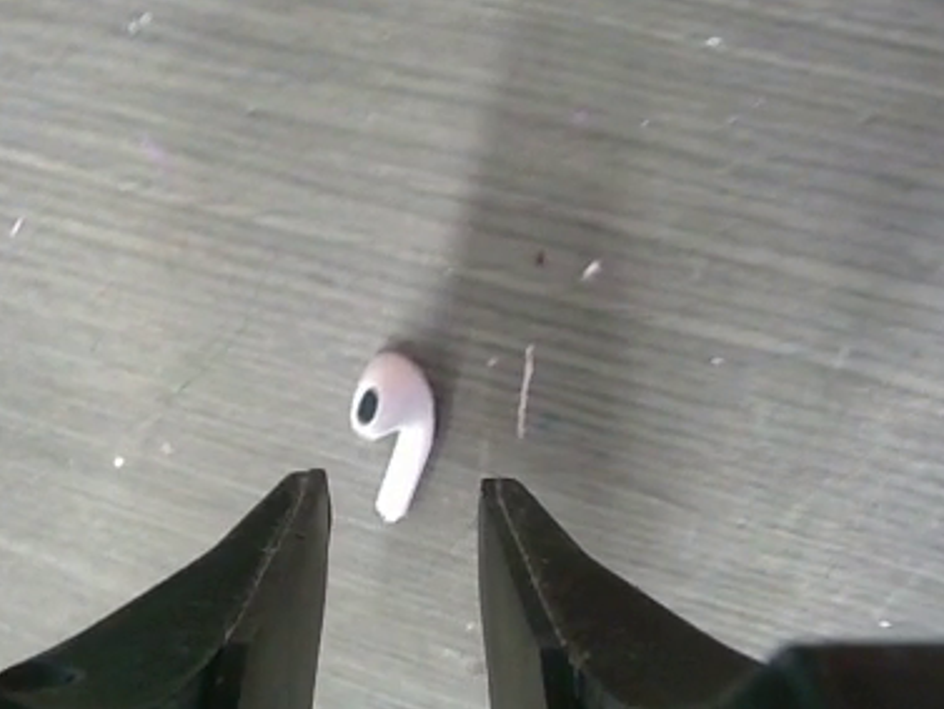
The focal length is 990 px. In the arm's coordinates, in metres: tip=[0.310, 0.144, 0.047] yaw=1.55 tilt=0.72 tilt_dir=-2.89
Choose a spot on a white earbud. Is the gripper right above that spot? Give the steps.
White earbud: pixel (391, 404)
Where the gripper would land: (448, 440)
Offset right in the picture ≈ -0.009 m
Offset up in the picture ≈ 0.009 m
Picture right, in the arm's axes = (cos(yaw), sin(yaw)) = (cos(1.55), sin(1.55)) = (0.021, 1.000)
Picture up, in the arm's axes = (-sin(yaw), cos(yaw)) = (-1.000, 0.021)
Move = offset right * picture right + offset up * picture up = -0.009 * (0.021, 1.000) + 0.009 * (-1.000, 0.021) = (-0.009, -0.009) m
Goal = tip + move = (0.310, 0.144) + (-0.009, -0.009) = (0.301, 0.135) m
Length of the move = sqrt((-0.009)^2 + (-0.009)^2) = 0.013 m
Lined up (within 0.02 m)? 0.013 < 0.02, so yes
